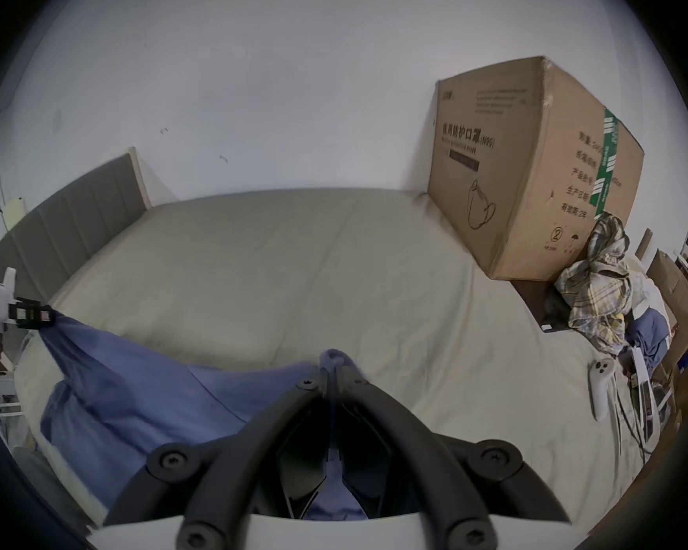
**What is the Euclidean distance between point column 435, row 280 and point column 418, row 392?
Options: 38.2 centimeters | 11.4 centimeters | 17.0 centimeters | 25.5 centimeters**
25.5 centimeters

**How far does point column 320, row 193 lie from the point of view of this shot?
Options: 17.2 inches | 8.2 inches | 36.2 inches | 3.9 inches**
36.2 inches

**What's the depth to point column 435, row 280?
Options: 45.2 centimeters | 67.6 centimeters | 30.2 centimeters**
45.2 centimeters

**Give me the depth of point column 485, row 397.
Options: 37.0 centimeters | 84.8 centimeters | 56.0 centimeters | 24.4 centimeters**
24.4 centimeters

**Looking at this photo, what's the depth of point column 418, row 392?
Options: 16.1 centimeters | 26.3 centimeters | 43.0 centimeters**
26.3 centimeters

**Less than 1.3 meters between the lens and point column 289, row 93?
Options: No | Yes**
Yes

